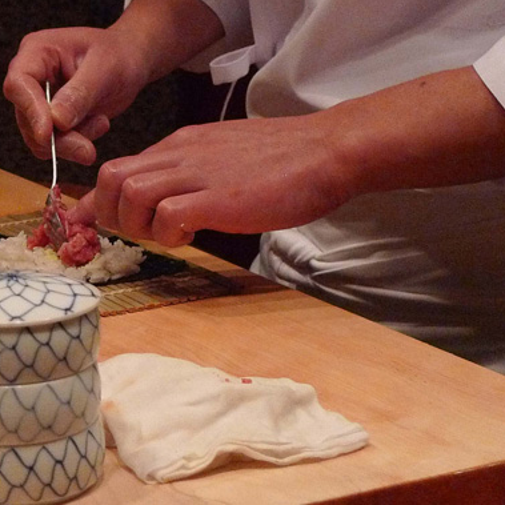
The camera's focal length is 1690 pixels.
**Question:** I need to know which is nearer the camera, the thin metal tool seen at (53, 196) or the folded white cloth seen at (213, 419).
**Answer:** The folded white cloth.

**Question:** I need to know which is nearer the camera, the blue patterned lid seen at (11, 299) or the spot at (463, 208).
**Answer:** The blue patterned lid seen at (11, 299).

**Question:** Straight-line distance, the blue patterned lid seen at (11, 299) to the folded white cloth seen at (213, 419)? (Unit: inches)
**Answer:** 5.2 in.

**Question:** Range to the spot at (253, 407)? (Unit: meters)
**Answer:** 0.881 m.

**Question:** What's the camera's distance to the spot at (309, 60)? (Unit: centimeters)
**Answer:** 127.9 cm.

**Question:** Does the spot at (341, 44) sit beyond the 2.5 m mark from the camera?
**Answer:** No.

